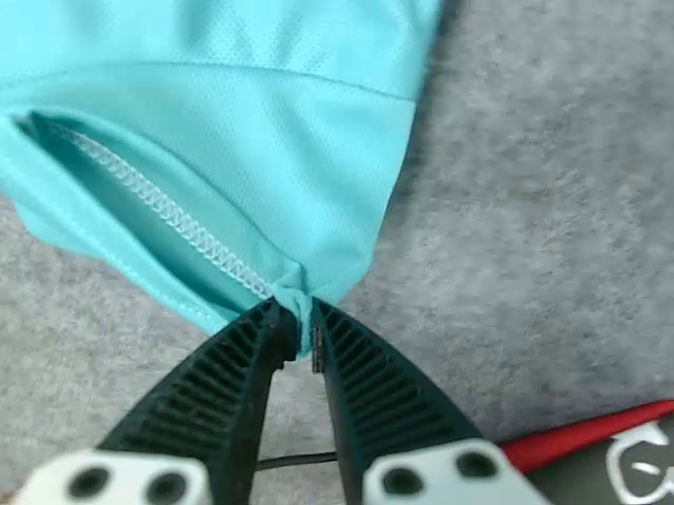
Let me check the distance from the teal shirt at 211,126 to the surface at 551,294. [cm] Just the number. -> 13.9
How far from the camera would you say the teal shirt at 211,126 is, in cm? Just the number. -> 15.6
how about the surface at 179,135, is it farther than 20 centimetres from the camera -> No.
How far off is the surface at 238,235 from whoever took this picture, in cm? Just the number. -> 16.7
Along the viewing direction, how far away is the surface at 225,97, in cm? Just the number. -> 15.3
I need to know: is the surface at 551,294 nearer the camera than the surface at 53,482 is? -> No.
